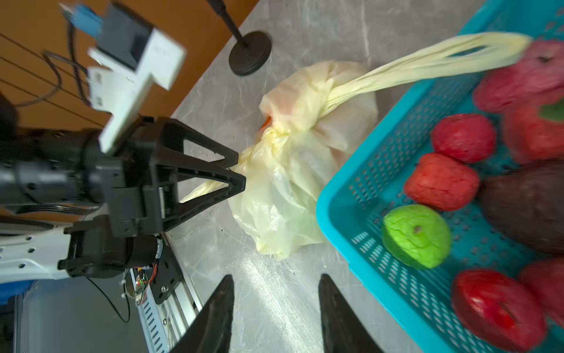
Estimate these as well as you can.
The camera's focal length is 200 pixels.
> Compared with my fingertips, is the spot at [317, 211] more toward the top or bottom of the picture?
Top.
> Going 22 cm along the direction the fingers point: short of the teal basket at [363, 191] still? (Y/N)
N.
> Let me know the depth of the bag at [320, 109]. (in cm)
22.6
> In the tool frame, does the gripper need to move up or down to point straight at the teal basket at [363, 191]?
down
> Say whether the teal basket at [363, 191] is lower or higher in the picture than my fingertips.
Higher.
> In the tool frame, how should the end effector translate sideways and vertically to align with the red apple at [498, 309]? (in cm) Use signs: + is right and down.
19.0, 8.6
